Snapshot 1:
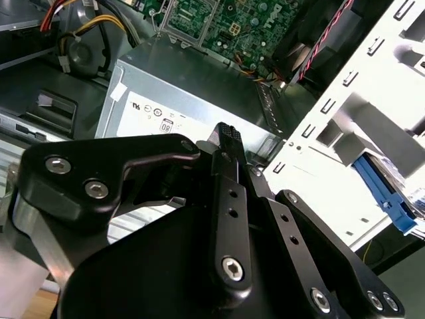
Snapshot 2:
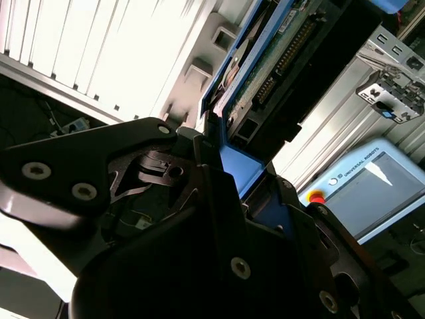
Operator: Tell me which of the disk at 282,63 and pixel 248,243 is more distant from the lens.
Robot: The disk at 282,63.
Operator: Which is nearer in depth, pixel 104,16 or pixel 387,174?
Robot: Pixel 104,16.
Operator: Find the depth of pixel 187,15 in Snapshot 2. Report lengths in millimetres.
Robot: 413 millimeters.
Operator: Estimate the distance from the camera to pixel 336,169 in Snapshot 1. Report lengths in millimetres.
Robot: 418 millimeters.
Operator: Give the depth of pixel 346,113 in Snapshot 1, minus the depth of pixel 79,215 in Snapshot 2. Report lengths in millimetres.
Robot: 296 millimeters.
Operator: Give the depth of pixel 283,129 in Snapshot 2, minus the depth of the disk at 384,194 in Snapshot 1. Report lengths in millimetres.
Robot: -167 millimeters.
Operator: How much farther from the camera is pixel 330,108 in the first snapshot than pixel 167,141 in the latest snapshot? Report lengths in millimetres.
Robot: 76 millimeters.
